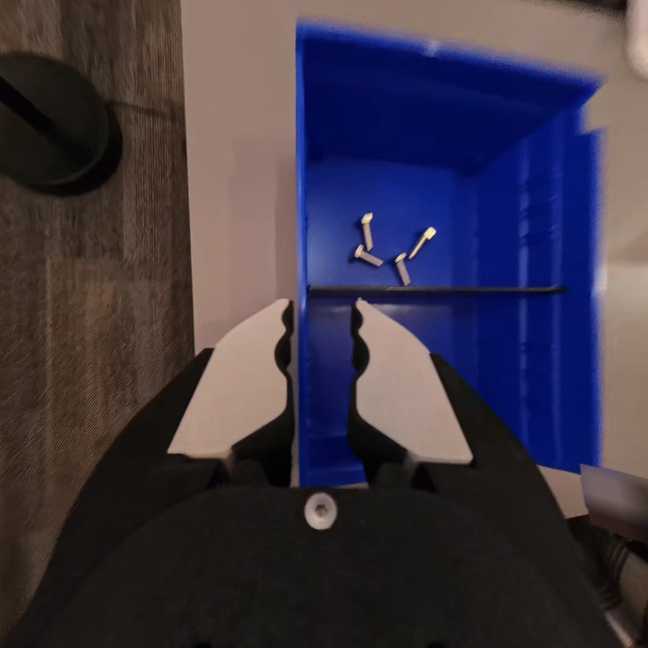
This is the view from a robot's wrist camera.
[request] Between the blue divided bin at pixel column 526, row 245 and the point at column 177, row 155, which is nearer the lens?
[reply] blue divided bin at pixel column 526, row 245
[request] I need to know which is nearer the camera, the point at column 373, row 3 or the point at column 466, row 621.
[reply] point at column 466, row 621
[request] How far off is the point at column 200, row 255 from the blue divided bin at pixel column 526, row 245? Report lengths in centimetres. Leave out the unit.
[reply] 28.3
